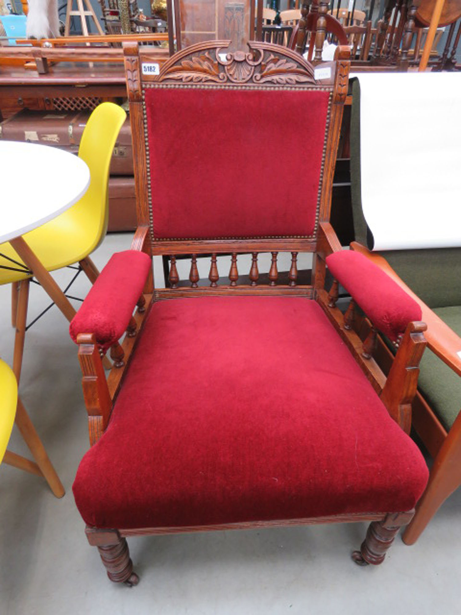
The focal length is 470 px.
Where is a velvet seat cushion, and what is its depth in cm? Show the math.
Pixel: (245, 424)
Opposite edges: (107, 429), (392, 422)
Span in the image = sqrt((392 - 107)^2 + (429 - 422)^2) = 285 px
Real span ≈ 48.7 cm
Depth = focal length * real span / span in the image = 470 * 48.7 / 285 = 80.3 cm
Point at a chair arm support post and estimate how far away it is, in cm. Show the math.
Pixel: (405, 374)
Opposite edges: (395, 420), (416, 321)
Span in the image = sqrt((416 - 395)^2 + (420 - 321)^2) = 101 px
Real span ≈ 17.7 cm
Depth = focal length * real span / span in the image = 470 * 17.7 / 101 = 82.4 cm
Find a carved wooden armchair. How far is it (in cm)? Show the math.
Pixel: (233, 343)
Opposite edges: (225, 41), (247, 524)
Span in the image = sqrt((247 - 225)^2 + (524 - 41)^2) = 484 px
Real span ≈ 95.2 cm
Depth = focal length * real span / span in the image = 470 * 95.2 / 484 = 92.4 cm
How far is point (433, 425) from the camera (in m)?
0.958
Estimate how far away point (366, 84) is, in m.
1.132
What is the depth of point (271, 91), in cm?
103.4
